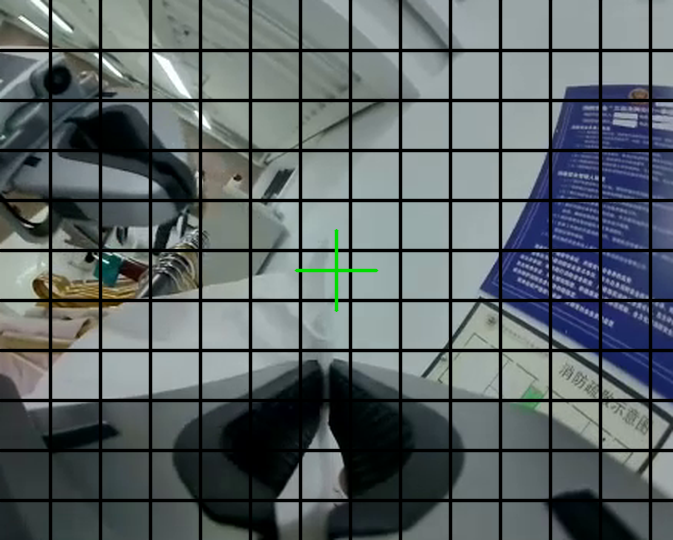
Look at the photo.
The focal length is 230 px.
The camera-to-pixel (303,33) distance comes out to 97 centimeters.
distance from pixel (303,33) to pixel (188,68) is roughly 152 centimeters
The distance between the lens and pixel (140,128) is 8 centimeters.
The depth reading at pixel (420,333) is 38 centimeters.
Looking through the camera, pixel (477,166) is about 42 centimeters away.
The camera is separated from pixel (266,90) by 202 centimeters.
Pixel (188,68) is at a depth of 155 centimeters.
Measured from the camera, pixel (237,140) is 513 centimeters away.
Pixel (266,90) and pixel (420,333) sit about 277 centimeters from each other.
